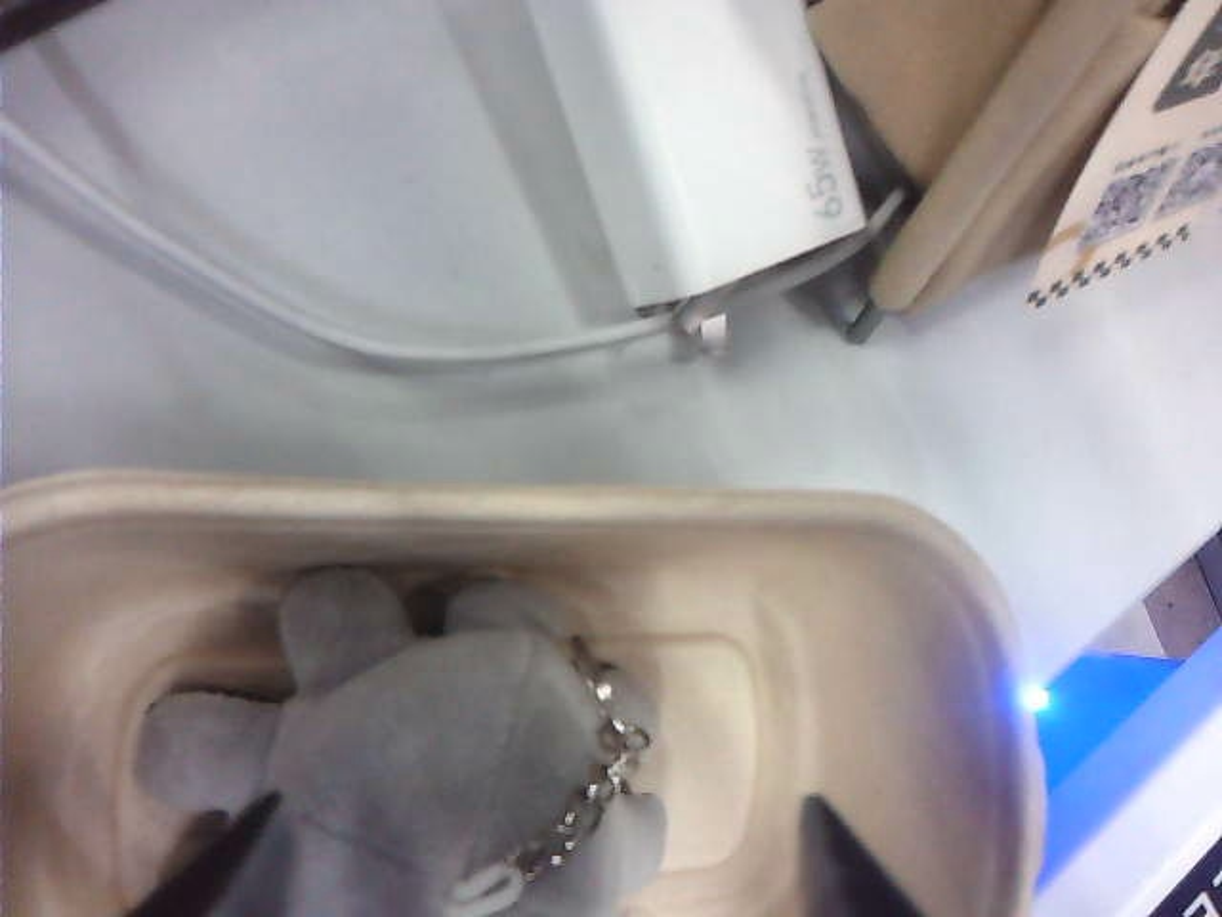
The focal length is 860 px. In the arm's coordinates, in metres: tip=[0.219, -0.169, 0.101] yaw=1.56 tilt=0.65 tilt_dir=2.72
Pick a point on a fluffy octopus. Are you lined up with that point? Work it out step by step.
Fluffy octopus: pixel (413, 755)
Where the gripper would land, going straight down: (504, 749)
Gap right in the picture ≈ -0.012 m
Gap up in the picture ≈ 0.000 m
Picture right, in the arm's axes = (cos(yaw), sin(yaw)) = (cos(1.56), sin(1.56)) = (0.011, 1.000)
Picture up, in the arm's axes = (-sin(yaw), cos(yaw)) = (-1.000, 0.011)
Move = gap right × picture right + gap up × picture up = -0.012 × (0.011, 1.000) + 0.000 × (-1.000, 0.011) = (0.000, -0.012) m
New position = tip + move = (0.219, -0.169) + (0.000, -0.012) = (0.219, -0.181) m
Length of the move = √(0.000² + (-0.012)²) = 0.012 m
Lined up (within 0.02 m)? 0.012 < 0.02, so yes
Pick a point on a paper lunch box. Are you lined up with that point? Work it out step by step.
Paper lunch box: pixel (917, 572)
Where the gripper would land, going straight down: (504, 749)
Gap right in the picture ≈ 0.076 m
Gap up in the picture ≈ 0.025 m
Picture right, in the arm's axes = (cos(yaw), sin(yaw)) = (cos(1.56), sin(1.56)) = (0.011, 1.000)
Picture up, in the arm's axes = (-sin(yaw), cos(yaw)) = (-1.000, 0.011)
Move = gap right × picture right + gap up × picture up = 0.076 × (0.011, 1.000) + 0.025 × (-1.000, 0.011) = (-0.024, 0.076) m
New position = tip + move = (0.219, -0.169) + (-0.024, 0.076) = (0.195, -0.093) m
Length of the move = √((-0.024)² + 0.076²) = 0.080 m
Lined up (within 0.02 m)? 0.080 ≥ 0.02, so no
